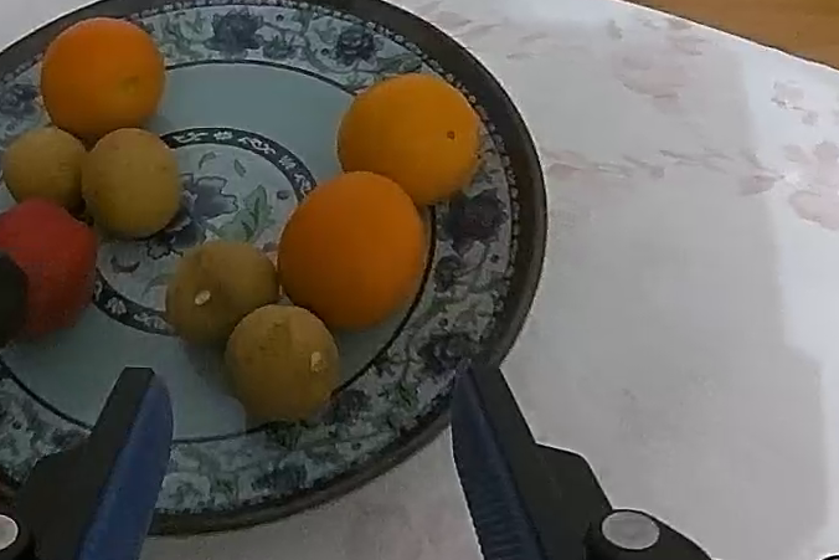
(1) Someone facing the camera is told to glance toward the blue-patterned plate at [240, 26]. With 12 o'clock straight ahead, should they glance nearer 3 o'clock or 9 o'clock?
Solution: 3 o'clock.
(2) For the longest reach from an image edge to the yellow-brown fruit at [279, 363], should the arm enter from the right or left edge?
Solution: Right.
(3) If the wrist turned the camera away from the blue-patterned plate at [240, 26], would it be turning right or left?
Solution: Right.
